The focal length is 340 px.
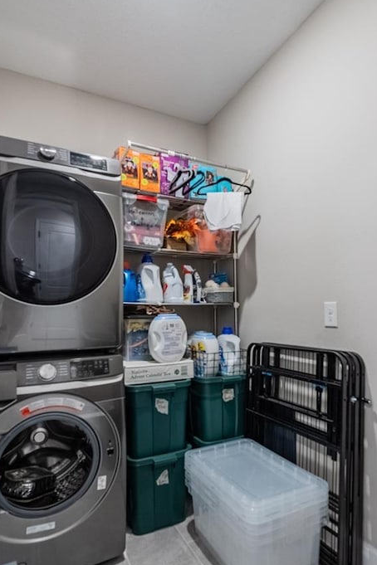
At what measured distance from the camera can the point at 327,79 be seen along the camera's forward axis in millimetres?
1705

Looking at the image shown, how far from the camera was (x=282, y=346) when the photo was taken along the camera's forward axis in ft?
5.81

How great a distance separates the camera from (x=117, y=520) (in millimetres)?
1506

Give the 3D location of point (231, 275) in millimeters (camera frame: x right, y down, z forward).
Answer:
(326, -45, 2518)

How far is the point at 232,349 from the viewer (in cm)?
210

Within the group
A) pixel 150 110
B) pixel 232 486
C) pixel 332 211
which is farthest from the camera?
pixel 150 110

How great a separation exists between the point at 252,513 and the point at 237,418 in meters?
0.74

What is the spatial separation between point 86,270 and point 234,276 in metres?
1.17

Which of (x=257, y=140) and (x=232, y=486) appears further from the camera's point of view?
(x=257, y=140)

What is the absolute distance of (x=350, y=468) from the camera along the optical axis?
4.47 feet

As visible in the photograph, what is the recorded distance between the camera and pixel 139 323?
205 centimetres

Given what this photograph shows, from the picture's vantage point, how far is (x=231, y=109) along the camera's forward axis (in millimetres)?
2546

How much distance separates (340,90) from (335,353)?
49.5 inches

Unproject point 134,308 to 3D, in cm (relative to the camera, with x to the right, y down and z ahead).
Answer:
(-35, 17, 225)

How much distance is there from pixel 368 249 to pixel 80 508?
1.68 m

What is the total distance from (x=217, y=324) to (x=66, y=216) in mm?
1471

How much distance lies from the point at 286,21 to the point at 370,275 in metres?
1.48

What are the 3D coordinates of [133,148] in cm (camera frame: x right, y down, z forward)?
(-36, -89, 232)

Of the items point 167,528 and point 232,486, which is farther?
point 167,528

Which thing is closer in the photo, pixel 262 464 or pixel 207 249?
pixel 262 464

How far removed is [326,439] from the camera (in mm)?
1455

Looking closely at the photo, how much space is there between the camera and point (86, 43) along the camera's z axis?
2049 mm

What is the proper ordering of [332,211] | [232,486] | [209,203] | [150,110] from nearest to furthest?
[232,486] < [332,211] < [209,203] < [150,110]
